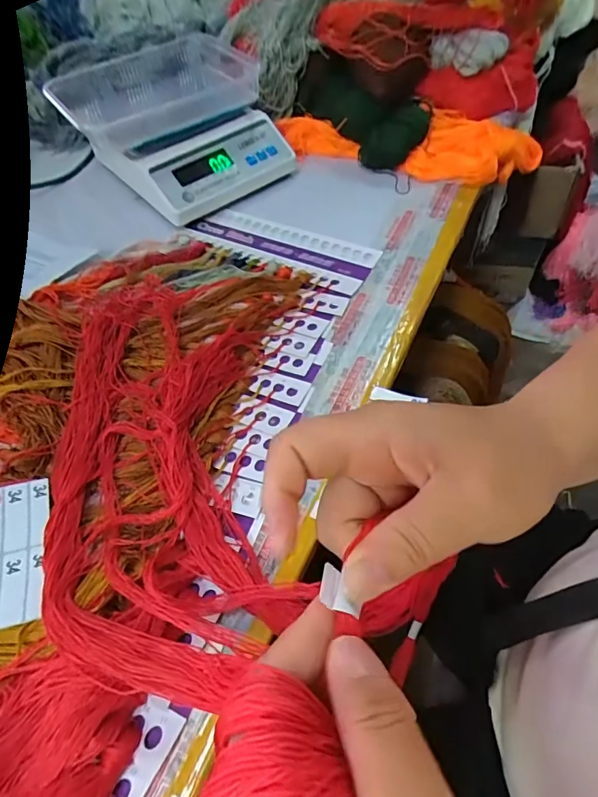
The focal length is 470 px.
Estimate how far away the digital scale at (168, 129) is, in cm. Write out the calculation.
Edges: (80, 131), (256, 59)
Actual size ≈ 25.9 cm
Apparent size = √((256 − 80)² + (131 − 59)²) = 190 px
Distance from the camera = focal length × actual size / apparent size = 470 × 25.9 / 190 = 64.1 cm
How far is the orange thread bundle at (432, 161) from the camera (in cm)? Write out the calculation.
Edges: (278, 129), (542, 154)
Actual size ≈ 35.4 cm
Apparent size = √((542 − 278)² + (154 − 129)²) = 265 px
Distance from the camera = focal length × actual size / apparent size = 470 × 35.4 / 265 = 62.8 cm
